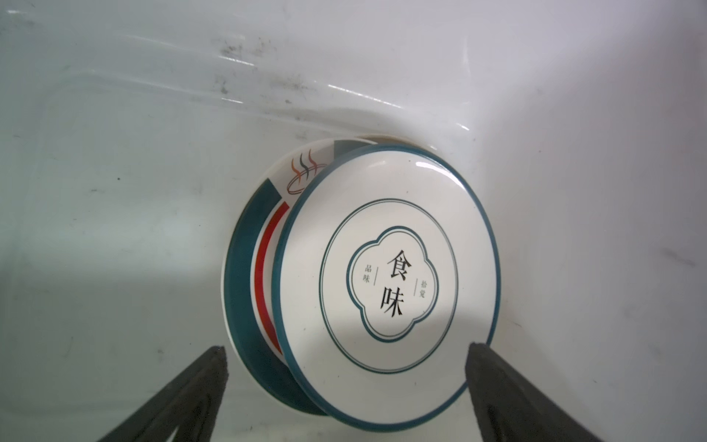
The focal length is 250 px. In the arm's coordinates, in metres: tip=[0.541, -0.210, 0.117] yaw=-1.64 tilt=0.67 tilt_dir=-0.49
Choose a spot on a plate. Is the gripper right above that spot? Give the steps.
Plate: at (386, 272)
Going straight down, the gripper lands at: (317, 315)
Error right in the image ≈ 0.052 m
Error up in the image ≈ 0.025 m
Image right, in the arm's axes = (cos(yaw), sin(yaw)) = (cos(-1.64), sin(-1.64)) = (-0.069, -0.998)
Image up, in the arm's axes = (-sin(yaw), cos(yaw)) = (0.998, -0.069)
Move = error right × image right + error up × image up = 0.052 × (-0.069, -0.998) + 0.025 × (0.998, -0.069) = (0.021, -0.054) m
Goal = tip + move = (0.541, -0.210) + (0.021, -0.054) = (0.562, -0.264) m
Distance to move = √(0.021² + (-0.054)²) = 0.058 m
Lined up (within 0.02 m)? 0.058 ≥ 0.02, so no
